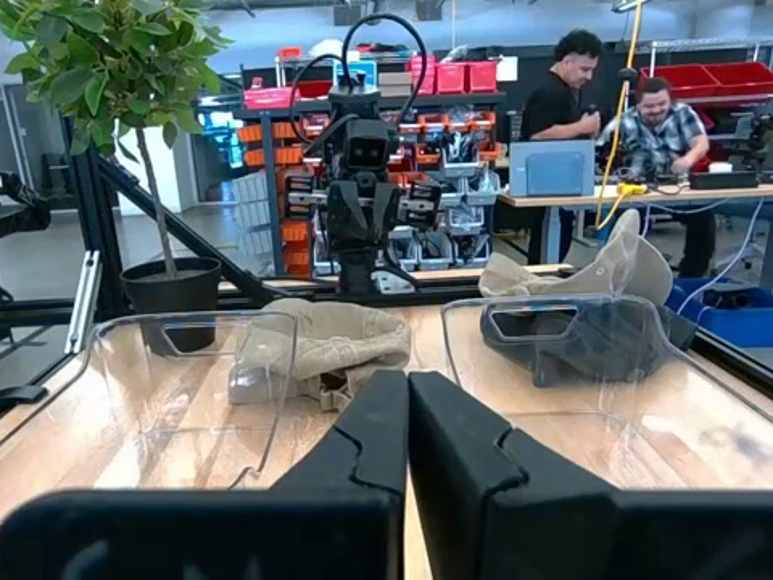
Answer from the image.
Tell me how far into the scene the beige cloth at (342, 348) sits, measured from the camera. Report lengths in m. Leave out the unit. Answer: 0.480
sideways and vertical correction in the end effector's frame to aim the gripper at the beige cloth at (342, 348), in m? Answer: 0.026 to the left, 0.160 down
